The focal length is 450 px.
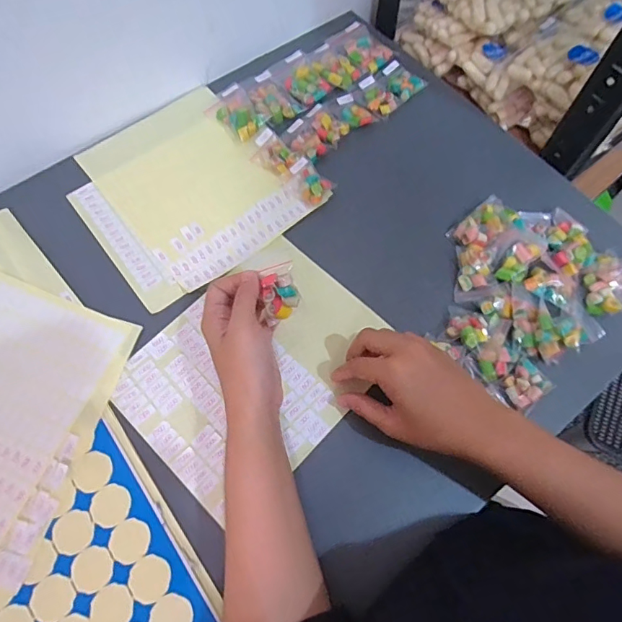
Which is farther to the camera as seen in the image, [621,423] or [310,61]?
[621,423]

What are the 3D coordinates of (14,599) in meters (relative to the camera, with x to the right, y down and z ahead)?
(-0.206, 0.201, 0.315)

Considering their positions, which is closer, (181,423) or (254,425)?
(254,425)

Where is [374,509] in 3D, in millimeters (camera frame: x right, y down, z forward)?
(49, 151, 346)

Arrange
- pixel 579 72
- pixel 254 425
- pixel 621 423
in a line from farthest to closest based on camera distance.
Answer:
pixel 621 423
pixel 579 72
pixel 254 425

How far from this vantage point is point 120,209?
446 mm

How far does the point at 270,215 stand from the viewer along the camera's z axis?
1.456 feet

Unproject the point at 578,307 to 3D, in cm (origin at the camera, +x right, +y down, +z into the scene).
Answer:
(23.6, -0.3, 40.0)

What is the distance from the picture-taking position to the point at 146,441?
360 mm

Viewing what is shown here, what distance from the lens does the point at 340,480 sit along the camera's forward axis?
0.354 m

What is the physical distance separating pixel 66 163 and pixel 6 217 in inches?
3.09

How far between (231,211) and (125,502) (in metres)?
0.271

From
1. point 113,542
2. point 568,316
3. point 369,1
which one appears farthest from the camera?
point 369,1

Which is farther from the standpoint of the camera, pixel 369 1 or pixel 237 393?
pixel 369 1

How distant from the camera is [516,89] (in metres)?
0.504

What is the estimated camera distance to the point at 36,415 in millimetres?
364

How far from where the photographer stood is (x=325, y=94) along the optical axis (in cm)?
49.6

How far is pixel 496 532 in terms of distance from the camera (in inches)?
12.14

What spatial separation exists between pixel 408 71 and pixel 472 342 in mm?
318

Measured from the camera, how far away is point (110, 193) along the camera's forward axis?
17.81 inches

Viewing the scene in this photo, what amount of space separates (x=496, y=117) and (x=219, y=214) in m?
0.337

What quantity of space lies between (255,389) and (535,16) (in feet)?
1.729

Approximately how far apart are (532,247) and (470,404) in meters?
0.184
